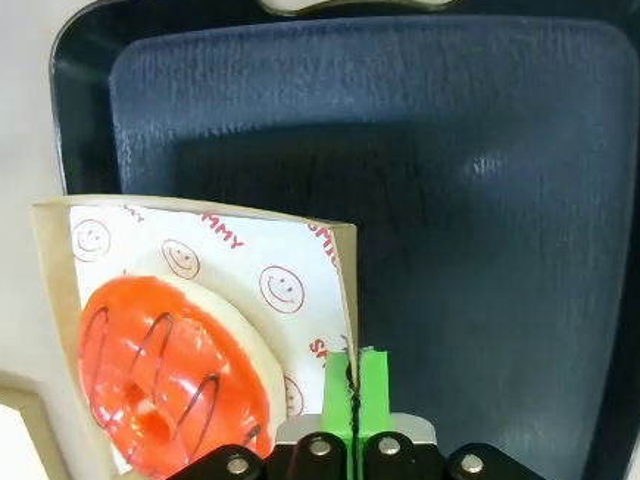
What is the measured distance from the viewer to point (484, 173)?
22.8 cm

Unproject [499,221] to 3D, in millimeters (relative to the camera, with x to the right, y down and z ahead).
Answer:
(81, -8, 234)

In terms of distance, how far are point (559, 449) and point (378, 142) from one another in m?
0.202

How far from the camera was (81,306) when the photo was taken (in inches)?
7.47

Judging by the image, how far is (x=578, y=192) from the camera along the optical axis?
0.732 feet

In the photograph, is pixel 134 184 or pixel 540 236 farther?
pixel 134 184

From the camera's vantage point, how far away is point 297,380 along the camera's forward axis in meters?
0.170

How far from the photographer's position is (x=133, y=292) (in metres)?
0.168

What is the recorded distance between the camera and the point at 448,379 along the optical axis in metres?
0.264

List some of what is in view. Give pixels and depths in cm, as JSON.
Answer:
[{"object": "red donut", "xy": [169, 365], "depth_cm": 16.2}]

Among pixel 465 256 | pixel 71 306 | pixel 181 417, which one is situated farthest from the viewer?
pixel 465 256

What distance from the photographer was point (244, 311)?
0.166m

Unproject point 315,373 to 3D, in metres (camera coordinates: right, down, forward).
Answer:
(-0.002, 0.042, 0.166)

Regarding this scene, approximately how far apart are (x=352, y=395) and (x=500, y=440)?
7.35 inches

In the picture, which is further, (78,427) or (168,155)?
(78,427)

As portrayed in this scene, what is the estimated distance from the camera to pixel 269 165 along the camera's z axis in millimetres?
243

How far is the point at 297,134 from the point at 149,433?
0.140 meters
